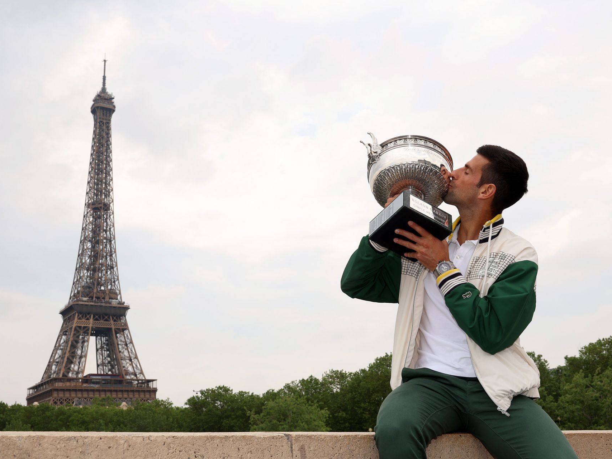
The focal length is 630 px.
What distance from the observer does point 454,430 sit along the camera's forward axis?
331cm

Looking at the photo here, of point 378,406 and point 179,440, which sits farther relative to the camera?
point 378,406

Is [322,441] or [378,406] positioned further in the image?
[378,406]

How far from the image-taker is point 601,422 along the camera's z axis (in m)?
30.1

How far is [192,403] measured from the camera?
139ft

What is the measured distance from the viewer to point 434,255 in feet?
10.6

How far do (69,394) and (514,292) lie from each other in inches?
2277

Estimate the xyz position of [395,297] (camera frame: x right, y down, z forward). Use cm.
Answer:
(52, 40, 366)

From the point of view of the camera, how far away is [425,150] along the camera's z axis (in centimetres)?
346

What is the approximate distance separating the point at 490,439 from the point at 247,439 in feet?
3.94

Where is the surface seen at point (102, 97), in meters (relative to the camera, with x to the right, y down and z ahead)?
(-23.04, -14.95, 70.42)

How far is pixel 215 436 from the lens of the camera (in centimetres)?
289

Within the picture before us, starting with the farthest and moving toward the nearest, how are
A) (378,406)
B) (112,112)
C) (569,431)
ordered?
1. (112,112)
2. (378,406)
3. (569,431)

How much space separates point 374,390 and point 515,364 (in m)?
38.3

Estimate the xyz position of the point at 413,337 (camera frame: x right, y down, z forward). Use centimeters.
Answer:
(56, 56, 327)

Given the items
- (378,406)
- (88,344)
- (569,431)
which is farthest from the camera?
(88,344)

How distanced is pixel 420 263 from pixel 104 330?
6043 cm

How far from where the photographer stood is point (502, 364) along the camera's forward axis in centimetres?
308

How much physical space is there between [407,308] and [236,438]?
3.62 ft

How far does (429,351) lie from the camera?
10.9ft

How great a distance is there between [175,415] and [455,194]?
1842 inches

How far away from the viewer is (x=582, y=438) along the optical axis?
156 inches

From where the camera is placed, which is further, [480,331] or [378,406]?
[378,406]
